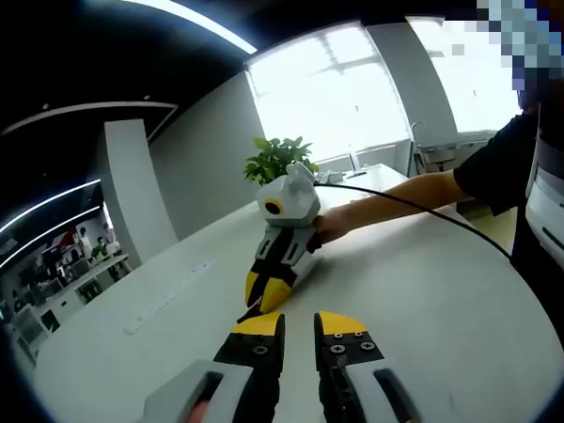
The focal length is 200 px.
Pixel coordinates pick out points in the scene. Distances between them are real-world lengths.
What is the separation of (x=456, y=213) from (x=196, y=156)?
3.185 m

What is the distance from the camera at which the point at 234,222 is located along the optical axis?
1.034 metres

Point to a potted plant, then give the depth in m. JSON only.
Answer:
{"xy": [279, 159], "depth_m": 0.932}

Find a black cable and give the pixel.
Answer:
[424,209]

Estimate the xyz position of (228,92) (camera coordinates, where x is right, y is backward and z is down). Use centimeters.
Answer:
(-76.3, -237.9, -167.1)

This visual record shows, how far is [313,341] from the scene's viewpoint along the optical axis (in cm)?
17.0

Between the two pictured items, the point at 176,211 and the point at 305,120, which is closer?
the point at 305,120

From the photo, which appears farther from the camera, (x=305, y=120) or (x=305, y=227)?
(x=305, y=120)

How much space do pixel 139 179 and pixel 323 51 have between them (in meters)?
2.920

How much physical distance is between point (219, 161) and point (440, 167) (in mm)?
2761

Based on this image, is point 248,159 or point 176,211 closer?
point 248,159

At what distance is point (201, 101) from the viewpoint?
255.8cm

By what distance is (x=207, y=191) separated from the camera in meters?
2.954

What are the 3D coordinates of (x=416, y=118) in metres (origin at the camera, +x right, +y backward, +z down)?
(1.446, -1.642, -1.042)

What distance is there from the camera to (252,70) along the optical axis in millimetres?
2209

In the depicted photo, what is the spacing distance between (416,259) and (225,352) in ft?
0.874

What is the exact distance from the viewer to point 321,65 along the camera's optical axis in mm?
1905

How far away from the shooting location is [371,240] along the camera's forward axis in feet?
1.113

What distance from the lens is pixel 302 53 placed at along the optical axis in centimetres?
192.7
